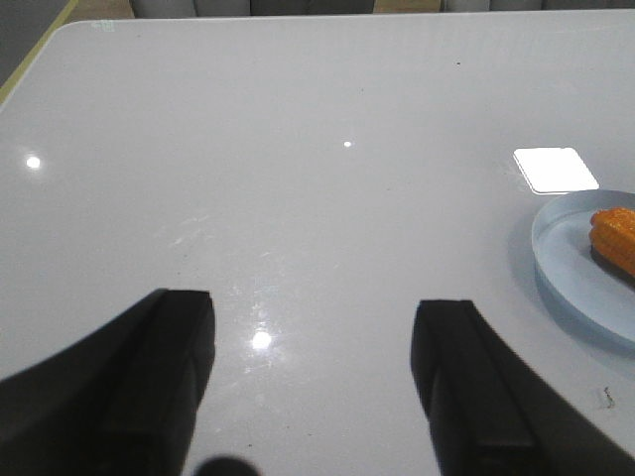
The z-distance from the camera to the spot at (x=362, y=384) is 363 millimeters.
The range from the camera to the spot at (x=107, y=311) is 410 millimeters.
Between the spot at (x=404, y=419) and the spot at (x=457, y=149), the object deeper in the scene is the spot at (x=457, y=149).
